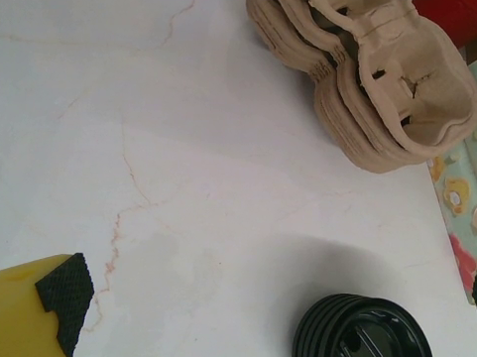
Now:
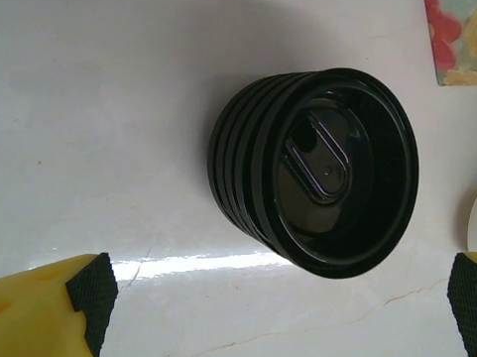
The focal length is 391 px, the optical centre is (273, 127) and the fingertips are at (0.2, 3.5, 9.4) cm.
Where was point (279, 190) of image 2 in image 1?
out of view
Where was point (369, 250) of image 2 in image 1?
out of view
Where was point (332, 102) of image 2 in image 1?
[373, 317]
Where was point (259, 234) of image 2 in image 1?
out of view
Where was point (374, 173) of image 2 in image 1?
out of view
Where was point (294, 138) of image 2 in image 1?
[345, 341]
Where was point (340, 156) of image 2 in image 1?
[378, 356]
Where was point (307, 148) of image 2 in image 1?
[354, 348]
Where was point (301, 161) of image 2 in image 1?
out of view
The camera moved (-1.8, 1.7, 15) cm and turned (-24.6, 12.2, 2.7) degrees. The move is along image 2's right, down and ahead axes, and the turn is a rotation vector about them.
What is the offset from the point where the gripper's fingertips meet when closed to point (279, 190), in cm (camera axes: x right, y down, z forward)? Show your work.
In image 1: out of view, so can't triangulate
Estimated depth ≈ 17.2 cm
Right of the camera = (x − centre x) × depth / focal length = (279 − 273) × 17.2 / 391 = 0.3 cm
Down from the camera = (y − centre y) × depth / focal length = (190 − 127) × 17.2 / 391 = 2.8 cm
From the fingertips = (right, down, depth) − fingertips = (0.3, 2.8, 17.2) − (0.2, 3.5, 9.4) = (0.1, -0.7, 7.8) cm
Between the fingers? no
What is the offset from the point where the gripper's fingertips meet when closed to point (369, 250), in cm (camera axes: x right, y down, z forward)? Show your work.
In image 1: out of view, so can't triangulate
Estimated depth ≈ 17.8 cm
Right of the camera = (x − centre x) × depth / focal length = (369 − 273) × 17.8 / 391 = 4.4 cm
Down from the camera = (y − centre y) × depth / focal length = (250 − 127) × 17.8 / 391 = 5.6 cm
From the fingertips = (right, down, depth) − fingertips = (4.4, 5.6, 17.8) − (0.2, 3.5, 9.4) = (4.2, 2.1, 8.4) cm
Between the fingers? no
